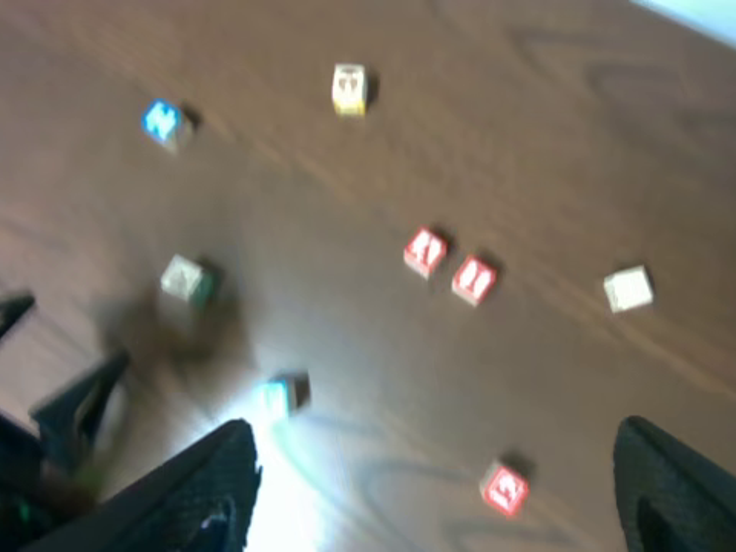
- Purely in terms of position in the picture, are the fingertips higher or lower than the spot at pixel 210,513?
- Higher
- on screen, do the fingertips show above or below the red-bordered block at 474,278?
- Below
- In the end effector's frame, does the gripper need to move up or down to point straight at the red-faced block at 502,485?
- Down
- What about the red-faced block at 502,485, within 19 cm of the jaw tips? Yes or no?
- No
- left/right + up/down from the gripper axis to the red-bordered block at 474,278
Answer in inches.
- 1.6 in to the right, then 4.9 in down
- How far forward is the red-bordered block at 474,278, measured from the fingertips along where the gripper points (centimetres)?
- 34.5 cm
